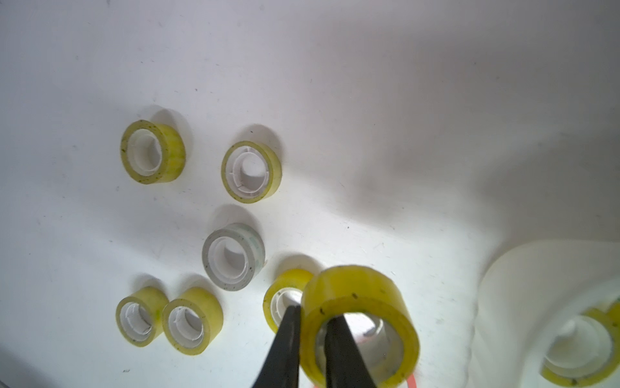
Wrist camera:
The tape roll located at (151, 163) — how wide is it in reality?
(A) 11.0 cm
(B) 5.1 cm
B

